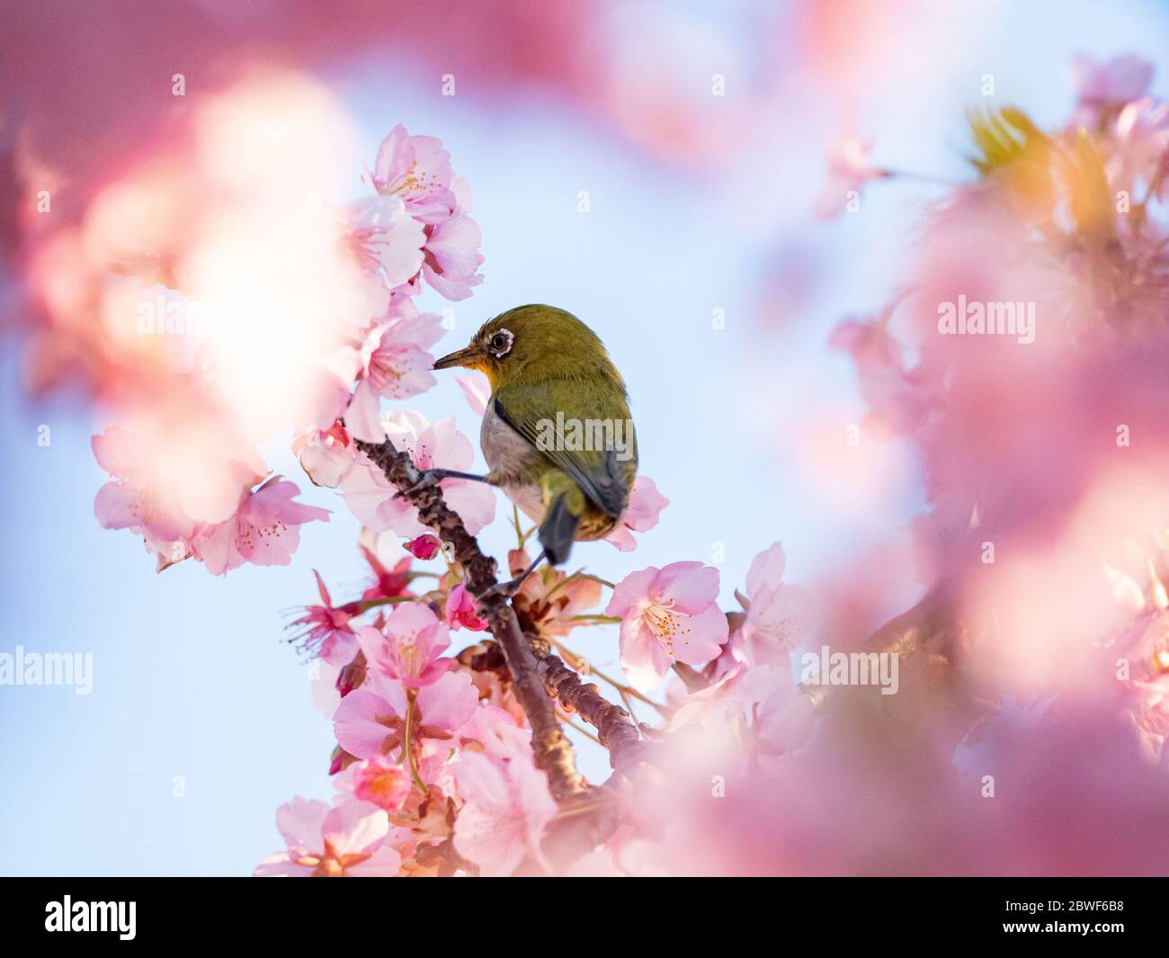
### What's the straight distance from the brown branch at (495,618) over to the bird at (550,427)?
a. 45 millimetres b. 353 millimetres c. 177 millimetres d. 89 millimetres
d.

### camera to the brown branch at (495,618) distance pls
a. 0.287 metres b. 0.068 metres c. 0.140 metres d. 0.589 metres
a.

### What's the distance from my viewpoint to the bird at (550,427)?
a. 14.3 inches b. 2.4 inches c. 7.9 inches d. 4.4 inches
a.

